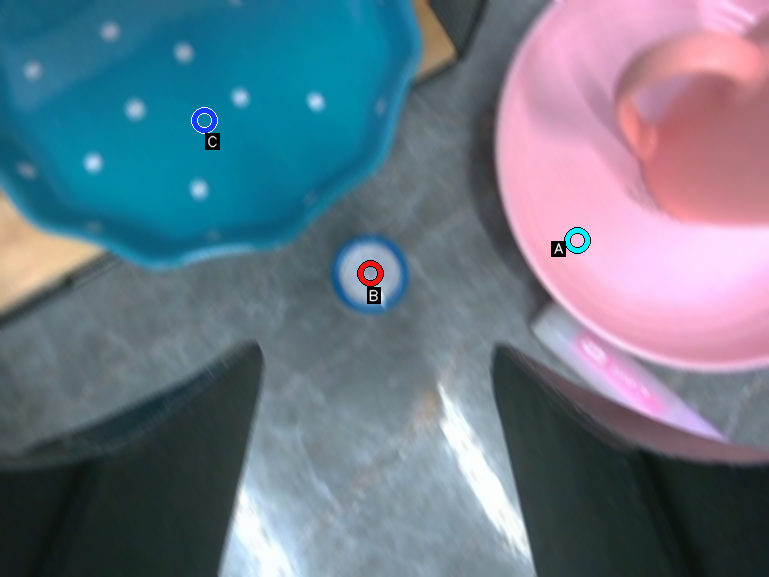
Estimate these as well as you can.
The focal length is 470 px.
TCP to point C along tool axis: 4 inches
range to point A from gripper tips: 5 inches
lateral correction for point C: left: 3 inches
